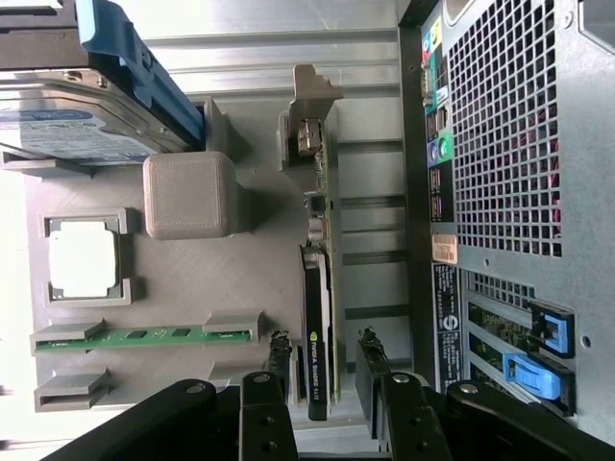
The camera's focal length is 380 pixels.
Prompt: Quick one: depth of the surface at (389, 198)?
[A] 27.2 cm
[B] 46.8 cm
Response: A

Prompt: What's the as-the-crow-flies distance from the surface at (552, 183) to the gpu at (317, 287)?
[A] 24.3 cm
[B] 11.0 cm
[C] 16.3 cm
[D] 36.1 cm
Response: B

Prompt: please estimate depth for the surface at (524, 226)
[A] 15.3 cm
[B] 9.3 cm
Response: A

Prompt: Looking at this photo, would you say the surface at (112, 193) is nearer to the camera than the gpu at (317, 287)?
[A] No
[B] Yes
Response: A

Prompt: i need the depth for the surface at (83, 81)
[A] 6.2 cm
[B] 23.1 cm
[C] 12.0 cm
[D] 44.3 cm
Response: C

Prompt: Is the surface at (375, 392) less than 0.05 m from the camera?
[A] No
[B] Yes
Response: A

